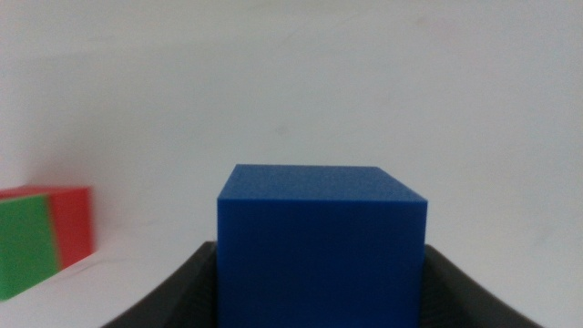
To reach the green cube at (29, 261), the hand has to go left.
The remaining forward travel before the fingers are even with the green cube at (29, 261) is 11.2 centimeters.
In the gripper frame, the vertical correction needed to align with the blue cube at (321, 242) is 1.8 centimeters up.
